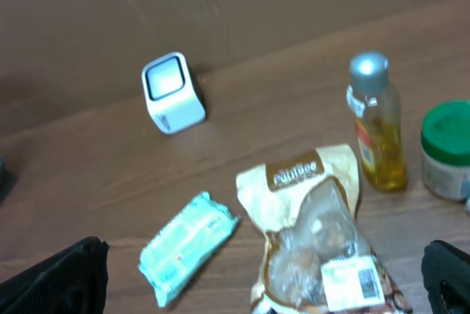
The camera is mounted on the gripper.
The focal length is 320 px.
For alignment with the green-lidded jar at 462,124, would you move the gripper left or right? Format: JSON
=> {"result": "right"}
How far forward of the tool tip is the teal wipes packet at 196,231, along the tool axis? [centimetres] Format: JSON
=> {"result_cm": 23}
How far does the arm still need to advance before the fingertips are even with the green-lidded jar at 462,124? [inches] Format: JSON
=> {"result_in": 8}
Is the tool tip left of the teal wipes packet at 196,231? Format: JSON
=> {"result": false}
